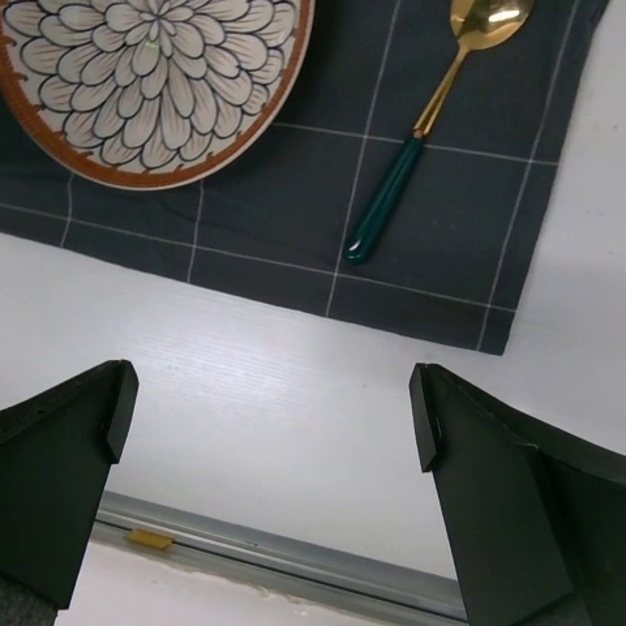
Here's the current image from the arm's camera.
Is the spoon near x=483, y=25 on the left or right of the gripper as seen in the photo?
right

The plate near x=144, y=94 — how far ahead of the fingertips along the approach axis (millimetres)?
232 millimetres

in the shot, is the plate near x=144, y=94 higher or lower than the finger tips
higher

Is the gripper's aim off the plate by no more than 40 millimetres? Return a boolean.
false

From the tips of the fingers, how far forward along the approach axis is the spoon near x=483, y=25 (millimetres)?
217 millimetres

